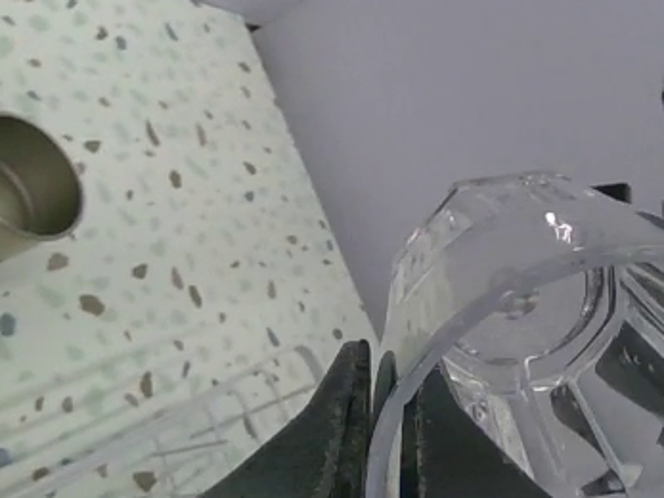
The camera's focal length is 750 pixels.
Tell me if pixel (x=238, y=75) is farther away than pixel (x=479, y=487). Reply YES or NO.
YES
What's the depth of pixel (x=136, y=435) in this frame in centimeters? Tell me briefly.
Depth: 54.6 centimeters.
Measure pixel (x=60, y=219) to pixel (x=479, y=487), straight line. (Unit: centimeters) Tell me briefly.
About 43.0 centimeters, straight-line.
How much is the distance from pixel (x=307, y=359) to pixel (x=238, y=75) in centimeters? Tell me briefly.
Roughly 33.5 centimeters in a straight line.
How far is pixel (x=230, y=313) away from pixel (x=136, y=435) in centimeters? Tell me briefly.
Roughly 16.7 centimeters in a straight line.
what depth is pixel (x=230, y=313) at
(Unit: centimeters) Tell me briefly.
I'd say 68.9 centimeters.
How far back from the lens is pixel (x=60, y=219) in centimeters? Tell me briefly.
Roughly 46.8 centimeters.
